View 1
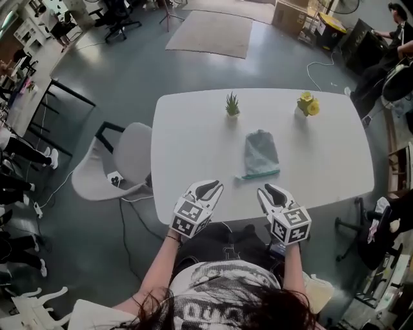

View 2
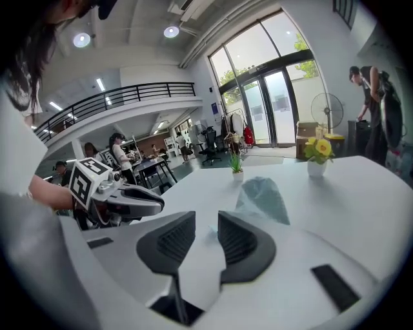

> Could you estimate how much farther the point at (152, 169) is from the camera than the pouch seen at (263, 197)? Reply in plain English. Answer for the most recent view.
by 7.0 feet
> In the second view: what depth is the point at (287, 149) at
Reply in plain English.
Roughly 7.9 feet from the viewpoint.
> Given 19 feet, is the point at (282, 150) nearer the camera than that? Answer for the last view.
yep
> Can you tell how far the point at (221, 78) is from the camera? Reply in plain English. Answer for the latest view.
Roughly 10.5 feet.
